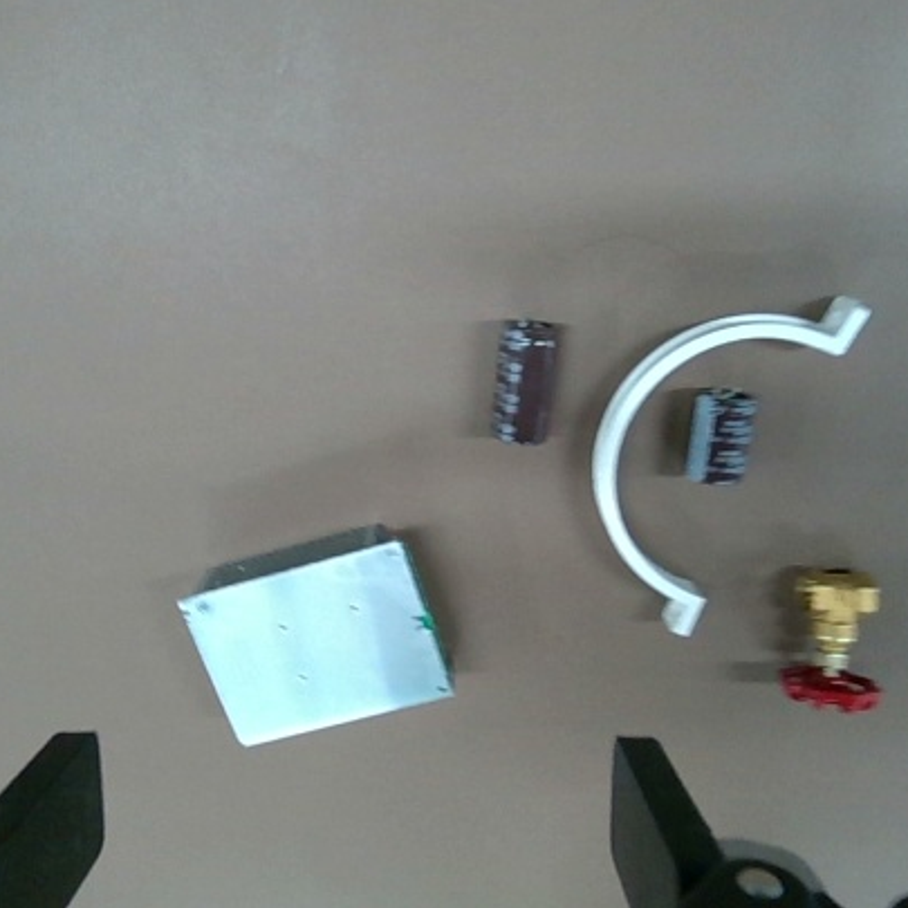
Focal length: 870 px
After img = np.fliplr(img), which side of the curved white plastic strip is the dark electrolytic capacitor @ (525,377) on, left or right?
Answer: Right.
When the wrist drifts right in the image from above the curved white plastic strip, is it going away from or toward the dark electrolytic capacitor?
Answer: Away from.
